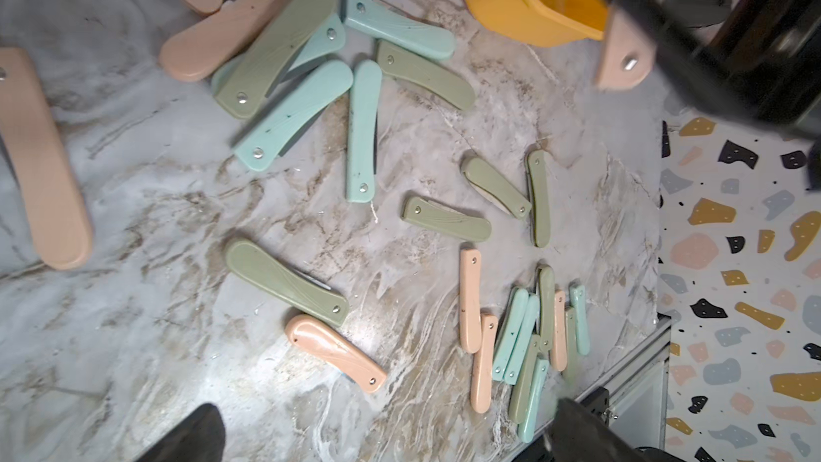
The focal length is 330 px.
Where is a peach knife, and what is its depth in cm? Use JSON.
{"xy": [309, 333], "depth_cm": 24.1}
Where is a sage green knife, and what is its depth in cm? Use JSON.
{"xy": [249, 261], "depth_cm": 21.5}
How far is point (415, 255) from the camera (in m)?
0.294
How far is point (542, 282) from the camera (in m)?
0.374
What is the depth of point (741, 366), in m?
0.513
